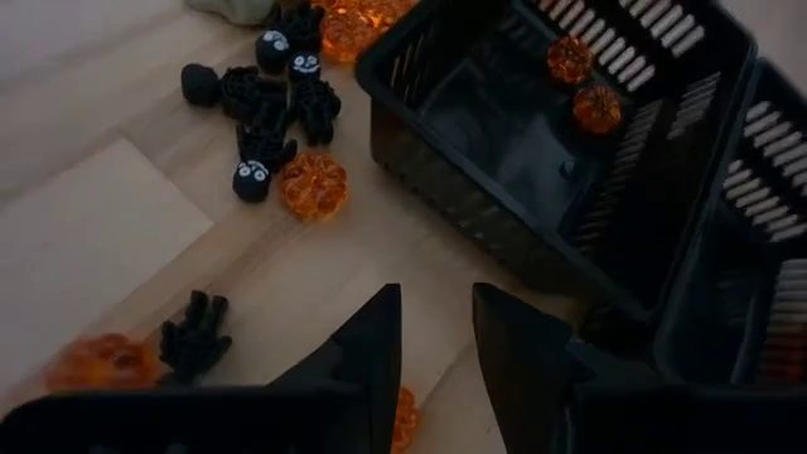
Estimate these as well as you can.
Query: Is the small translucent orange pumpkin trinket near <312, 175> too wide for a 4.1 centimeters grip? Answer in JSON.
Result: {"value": false}
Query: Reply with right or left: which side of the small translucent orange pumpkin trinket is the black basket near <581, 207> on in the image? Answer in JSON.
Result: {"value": "right"}
